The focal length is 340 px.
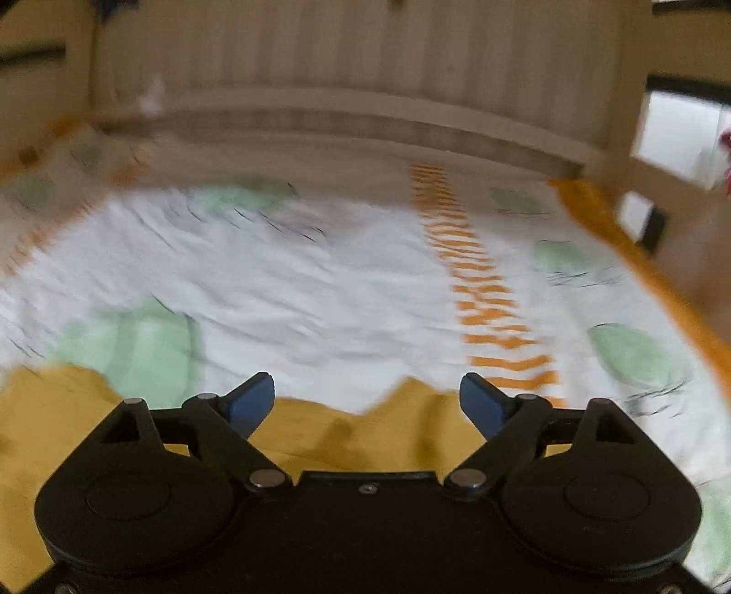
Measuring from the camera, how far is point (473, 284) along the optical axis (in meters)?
0.43

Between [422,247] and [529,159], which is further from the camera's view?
[529,159]

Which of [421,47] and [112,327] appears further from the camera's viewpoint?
[421,47]

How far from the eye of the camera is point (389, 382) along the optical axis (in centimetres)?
29.0

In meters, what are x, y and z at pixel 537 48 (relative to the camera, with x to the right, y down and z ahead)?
(0.473, -0.708, 0.678)

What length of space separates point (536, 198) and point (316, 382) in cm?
72.4

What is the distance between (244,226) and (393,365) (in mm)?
352

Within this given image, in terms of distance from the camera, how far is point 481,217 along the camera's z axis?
2.083 ft

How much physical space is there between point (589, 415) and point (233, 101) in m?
1.04

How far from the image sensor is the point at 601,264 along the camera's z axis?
52.0 cm

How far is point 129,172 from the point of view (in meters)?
0.72

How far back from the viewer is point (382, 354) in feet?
1.04

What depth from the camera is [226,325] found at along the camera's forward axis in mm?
322

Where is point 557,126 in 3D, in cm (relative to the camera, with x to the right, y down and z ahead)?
(54.9, -51.0, 79.7)

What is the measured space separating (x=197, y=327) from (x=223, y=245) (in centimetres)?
20.5

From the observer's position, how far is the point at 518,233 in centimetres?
59.5

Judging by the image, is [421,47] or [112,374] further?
[421,47]

